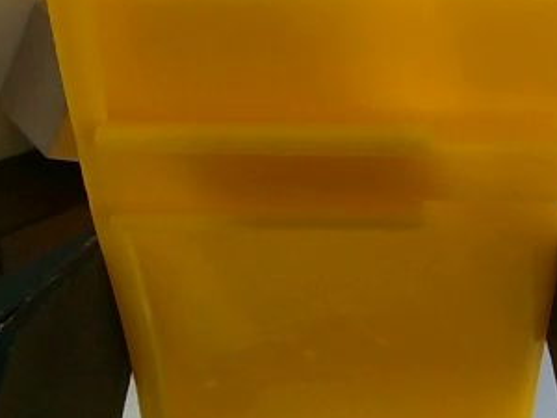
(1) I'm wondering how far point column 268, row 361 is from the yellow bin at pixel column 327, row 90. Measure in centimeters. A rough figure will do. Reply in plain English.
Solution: Roughly 4 cm.
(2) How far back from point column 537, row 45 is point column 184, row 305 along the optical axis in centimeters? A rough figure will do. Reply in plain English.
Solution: Roughly 2 cm.
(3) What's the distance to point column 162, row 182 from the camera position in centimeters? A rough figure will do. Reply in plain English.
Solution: Estimated at 11 cm.
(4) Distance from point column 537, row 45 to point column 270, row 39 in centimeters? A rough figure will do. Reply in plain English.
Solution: 4 cm or so.
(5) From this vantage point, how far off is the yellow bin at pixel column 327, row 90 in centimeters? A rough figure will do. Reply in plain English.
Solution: 11 cm, roughly.
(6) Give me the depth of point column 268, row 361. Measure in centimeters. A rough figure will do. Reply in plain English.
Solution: Point column 268, row 361 sits about 8 cm away.
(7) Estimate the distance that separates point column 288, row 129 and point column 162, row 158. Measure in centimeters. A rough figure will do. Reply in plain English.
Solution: Close to 2 cm.
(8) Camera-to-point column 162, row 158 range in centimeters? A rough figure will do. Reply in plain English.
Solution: 11 cm from the camera.
